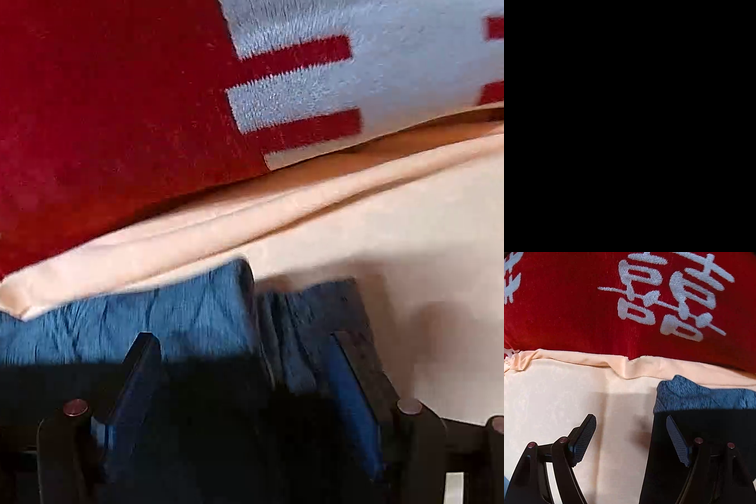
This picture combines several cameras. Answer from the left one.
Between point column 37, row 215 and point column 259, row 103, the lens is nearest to point column 259, row 103.
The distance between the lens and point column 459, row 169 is 173 mm.
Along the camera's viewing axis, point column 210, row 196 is 224 mm out.
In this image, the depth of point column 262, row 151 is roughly 158 mm.
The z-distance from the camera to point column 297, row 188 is 197 mm.
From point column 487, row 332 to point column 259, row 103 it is 164 mm.
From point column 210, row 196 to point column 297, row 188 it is 61 mm.
